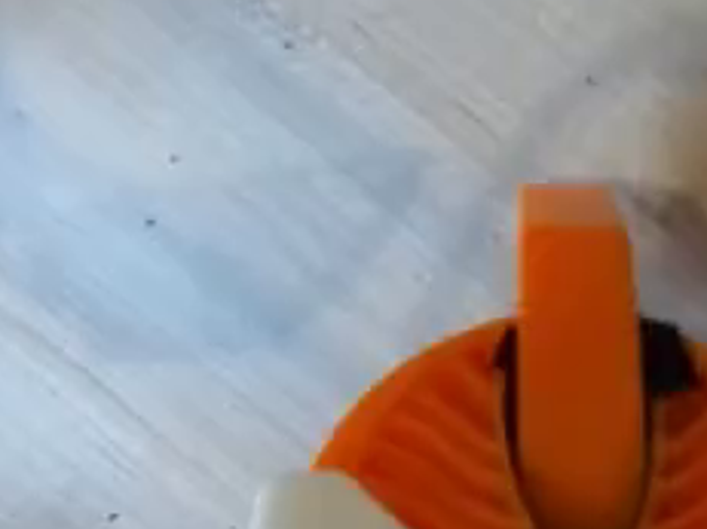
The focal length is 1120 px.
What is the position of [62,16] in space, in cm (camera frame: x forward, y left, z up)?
(29.5, 6.8, 5.9)

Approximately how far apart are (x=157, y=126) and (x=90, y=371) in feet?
0.222

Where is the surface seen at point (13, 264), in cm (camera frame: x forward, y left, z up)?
(31.2, 8.6, -0.1)

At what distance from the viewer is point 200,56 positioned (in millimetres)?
283

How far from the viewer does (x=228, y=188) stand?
11.27 inches

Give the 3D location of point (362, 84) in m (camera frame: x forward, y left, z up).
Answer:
(0.270, -0.003, 0.042)

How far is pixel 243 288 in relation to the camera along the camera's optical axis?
0.289m

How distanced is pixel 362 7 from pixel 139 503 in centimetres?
14.3

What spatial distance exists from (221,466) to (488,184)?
103 mm

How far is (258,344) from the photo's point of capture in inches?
11.43

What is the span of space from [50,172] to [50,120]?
0.013m

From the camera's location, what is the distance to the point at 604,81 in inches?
9.81

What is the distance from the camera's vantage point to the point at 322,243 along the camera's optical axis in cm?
27.9

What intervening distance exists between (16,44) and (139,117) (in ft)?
0.118

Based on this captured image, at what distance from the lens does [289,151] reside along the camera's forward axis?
0.915 feet

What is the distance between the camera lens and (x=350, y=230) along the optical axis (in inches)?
10.89

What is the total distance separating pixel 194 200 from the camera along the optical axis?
29.0cm

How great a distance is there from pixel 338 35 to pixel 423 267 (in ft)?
0.188
